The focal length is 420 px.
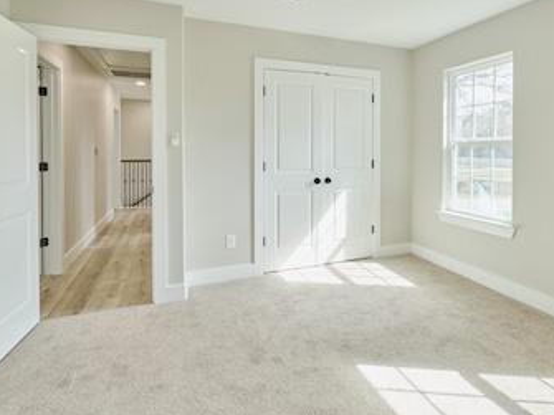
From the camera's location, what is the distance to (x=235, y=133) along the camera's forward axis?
161 inches

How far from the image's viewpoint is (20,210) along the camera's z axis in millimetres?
3110

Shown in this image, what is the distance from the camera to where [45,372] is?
2.77m

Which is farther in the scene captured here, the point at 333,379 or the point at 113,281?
the point at 113,281

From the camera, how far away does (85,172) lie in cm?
601

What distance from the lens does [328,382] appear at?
7.88 feet

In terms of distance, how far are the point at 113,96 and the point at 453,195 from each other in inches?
269

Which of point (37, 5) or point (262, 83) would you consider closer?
point (37, 5)

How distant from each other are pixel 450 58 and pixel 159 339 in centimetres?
351

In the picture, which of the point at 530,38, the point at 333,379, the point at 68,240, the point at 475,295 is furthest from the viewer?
the point at 68,240

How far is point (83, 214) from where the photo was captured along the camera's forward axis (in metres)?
5.92

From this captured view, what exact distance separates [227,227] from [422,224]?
7.03 ft

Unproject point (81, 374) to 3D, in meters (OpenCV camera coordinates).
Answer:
(-1.02, 0.88, 2.72)

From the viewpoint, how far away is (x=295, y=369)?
2.57 meters

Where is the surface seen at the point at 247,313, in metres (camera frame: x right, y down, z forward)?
(-0.18, 0.77, 3.44)

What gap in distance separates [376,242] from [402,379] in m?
2.53

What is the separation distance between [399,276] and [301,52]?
96.2 inches

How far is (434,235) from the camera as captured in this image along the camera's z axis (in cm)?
445

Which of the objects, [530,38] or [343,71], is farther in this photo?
[343,71]

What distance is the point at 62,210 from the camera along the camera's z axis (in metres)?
4.80

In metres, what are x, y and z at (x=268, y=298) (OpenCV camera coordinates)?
(-0.02, 0.73, 3.73)

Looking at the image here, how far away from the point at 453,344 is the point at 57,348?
2.50 meters

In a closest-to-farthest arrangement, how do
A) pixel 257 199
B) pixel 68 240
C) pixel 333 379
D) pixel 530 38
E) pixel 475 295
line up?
1. pixel 333 379
2. pixel 530 38
3. pixel 475 295
4. pixel 257 199
5. pixel 68 240
